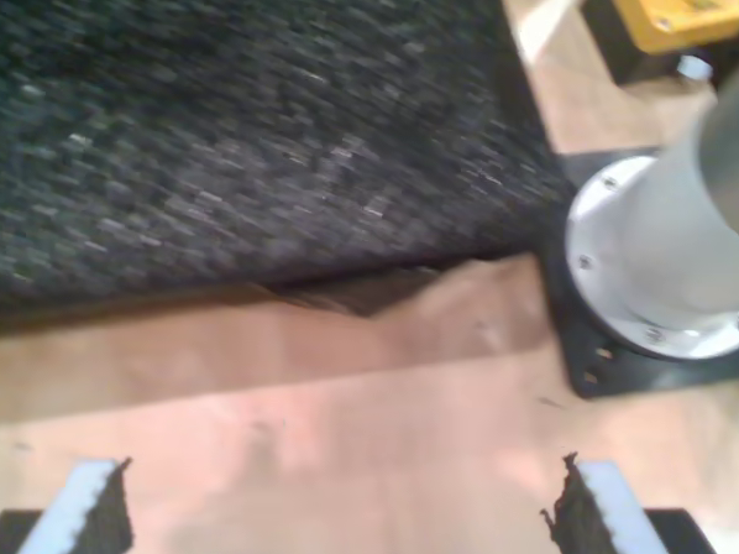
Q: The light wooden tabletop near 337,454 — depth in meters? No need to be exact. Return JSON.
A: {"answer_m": 0.38}
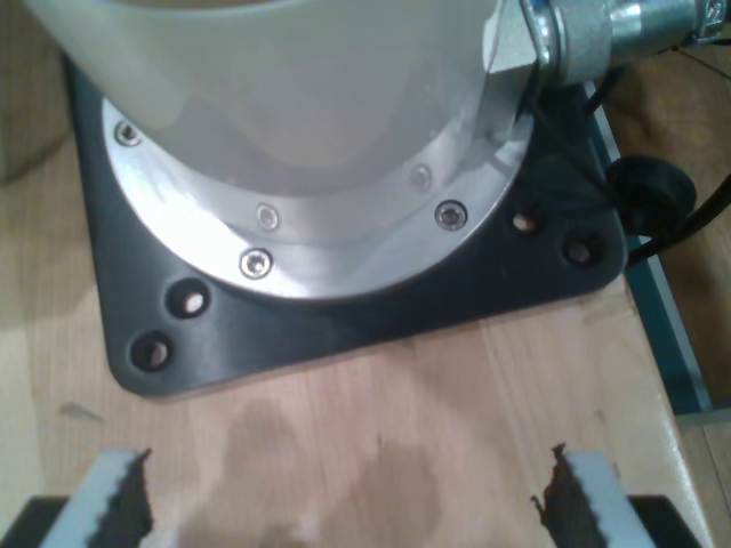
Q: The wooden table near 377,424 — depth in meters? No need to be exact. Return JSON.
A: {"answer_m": 0.19}
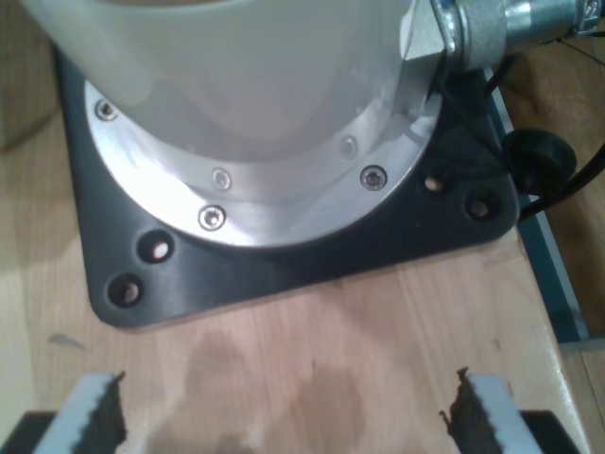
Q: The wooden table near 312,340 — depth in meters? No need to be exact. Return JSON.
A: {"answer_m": 0.19}
